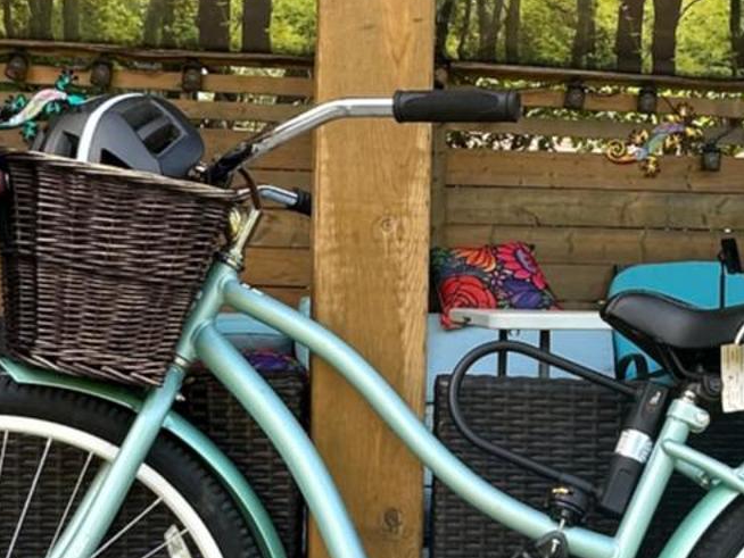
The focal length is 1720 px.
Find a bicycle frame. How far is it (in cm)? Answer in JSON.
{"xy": [603, 550], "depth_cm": 190.1}
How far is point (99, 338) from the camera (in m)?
1.839
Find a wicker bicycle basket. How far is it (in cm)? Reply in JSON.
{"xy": [100, 261], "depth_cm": 181.8}
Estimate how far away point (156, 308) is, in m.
1.857
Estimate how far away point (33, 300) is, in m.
1.835
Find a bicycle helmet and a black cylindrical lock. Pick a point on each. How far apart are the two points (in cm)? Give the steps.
Bicycle helmet: pixel (127, 134), depth ≈ 184.8 cm
Black cylindrical lock: pixel (635, 446), depth ≈ 188.8 cm
Offset in the image plane ≈ 64.4 cm
Depth offset = 188.8 - 184.8 = 4.0 cm
Total distance = √(offset in the image plane² + depth offset²) = √(64.4² + 4.0²) = 64.5 cm
